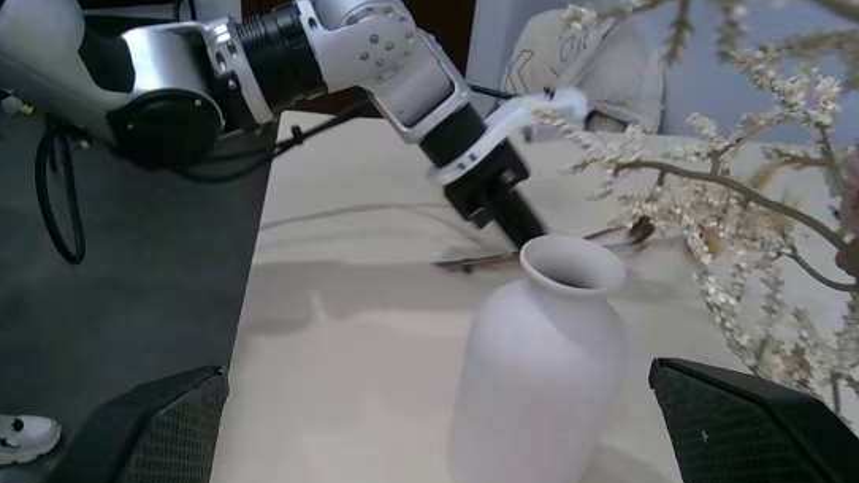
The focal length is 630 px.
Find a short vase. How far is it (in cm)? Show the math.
Pixel: (539, 384)
Edges: (462, 360), (620, 395)
Size in pixels = √((620 - 462)² + (395 - 360)²) = 162 px
Physical size ≈ 7.4 cm
Distance from the camera = focal length × physical size / size in pixels = 630 × 7.4 / 162 = 28.8 cm
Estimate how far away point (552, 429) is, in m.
0.285
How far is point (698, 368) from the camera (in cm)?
9.2
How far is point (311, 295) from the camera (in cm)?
46.0
